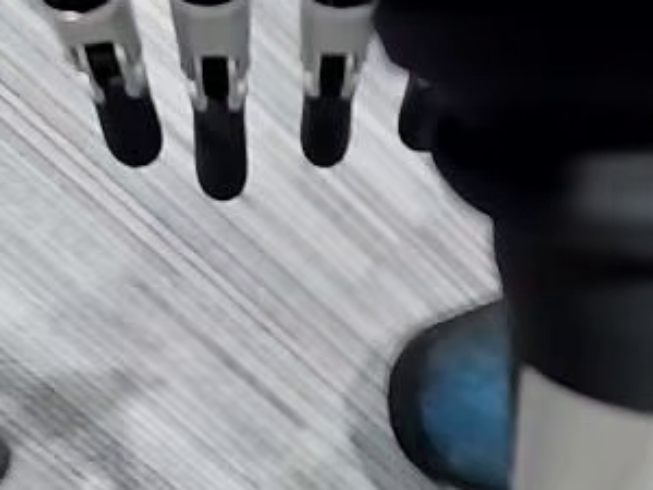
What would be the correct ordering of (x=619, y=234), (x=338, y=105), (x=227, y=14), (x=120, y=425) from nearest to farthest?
(x=619, y=234) → (x=227, y=14) → (x=338, y=105) → (x=120, y=425)

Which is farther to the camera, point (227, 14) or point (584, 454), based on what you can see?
point (227, 14)

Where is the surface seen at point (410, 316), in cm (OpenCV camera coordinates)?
(8.4, 7.2, 66.4)

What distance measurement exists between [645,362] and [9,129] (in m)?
0.59

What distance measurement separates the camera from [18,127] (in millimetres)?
557

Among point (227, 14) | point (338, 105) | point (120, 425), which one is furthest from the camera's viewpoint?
point (120, 425)

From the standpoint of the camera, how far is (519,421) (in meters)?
0.07

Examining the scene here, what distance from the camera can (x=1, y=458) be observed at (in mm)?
477

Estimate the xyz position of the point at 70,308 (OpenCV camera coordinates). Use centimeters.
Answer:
(-21.5, 5.2, 53.7)

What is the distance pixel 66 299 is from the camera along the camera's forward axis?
0.54 metres

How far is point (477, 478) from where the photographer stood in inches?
23.14

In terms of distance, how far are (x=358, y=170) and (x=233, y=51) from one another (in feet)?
1.77

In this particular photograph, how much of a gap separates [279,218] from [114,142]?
1.524 ft

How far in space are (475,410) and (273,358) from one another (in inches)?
7.21

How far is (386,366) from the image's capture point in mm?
639

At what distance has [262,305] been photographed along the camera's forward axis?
603mm

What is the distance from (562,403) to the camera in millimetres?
62

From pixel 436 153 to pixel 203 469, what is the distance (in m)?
0.53

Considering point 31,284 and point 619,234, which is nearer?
point 619,234

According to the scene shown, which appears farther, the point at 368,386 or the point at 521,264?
the point at 368,386

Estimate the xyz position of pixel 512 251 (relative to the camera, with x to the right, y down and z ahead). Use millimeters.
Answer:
(16, 1, 59)

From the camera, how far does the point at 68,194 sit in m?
0.56

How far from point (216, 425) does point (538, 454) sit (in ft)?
1.71
